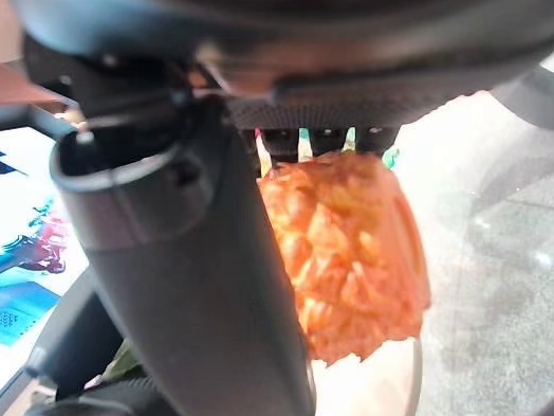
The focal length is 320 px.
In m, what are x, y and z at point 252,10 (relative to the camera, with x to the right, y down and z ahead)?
(-0.003, -0.027, 0.045)

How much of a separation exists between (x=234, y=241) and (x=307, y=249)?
0.139ft

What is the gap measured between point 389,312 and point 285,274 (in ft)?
0.113

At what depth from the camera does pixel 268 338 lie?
76 millimetres

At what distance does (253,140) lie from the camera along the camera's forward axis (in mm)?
118

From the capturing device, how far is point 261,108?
0.064 meters

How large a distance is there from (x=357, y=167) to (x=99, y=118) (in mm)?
78

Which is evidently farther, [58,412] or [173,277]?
[58,412]

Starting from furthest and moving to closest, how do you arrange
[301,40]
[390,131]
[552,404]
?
[552,404]
[390,131]
[301,40]

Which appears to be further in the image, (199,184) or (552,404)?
(552,404)

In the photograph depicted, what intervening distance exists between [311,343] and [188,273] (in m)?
0.048

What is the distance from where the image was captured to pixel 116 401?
199 mm

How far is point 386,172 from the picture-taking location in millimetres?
111

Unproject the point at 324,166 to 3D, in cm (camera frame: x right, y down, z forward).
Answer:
(1.7, -1.4, 11.1)

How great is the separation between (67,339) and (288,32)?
8.47 inches

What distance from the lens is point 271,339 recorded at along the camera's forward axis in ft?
0.250

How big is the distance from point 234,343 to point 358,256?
4.4 cm

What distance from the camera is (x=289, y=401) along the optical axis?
0.318 feet

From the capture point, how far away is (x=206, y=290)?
65 millimetres

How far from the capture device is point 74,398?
0.192 m

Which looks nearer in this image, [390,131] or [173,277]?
[173,277]

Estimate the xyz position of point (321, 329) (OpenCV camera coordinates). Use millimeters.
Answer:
(13, 36, 92)

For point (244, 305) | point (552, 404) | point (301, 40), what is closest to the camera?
point (301, 40)
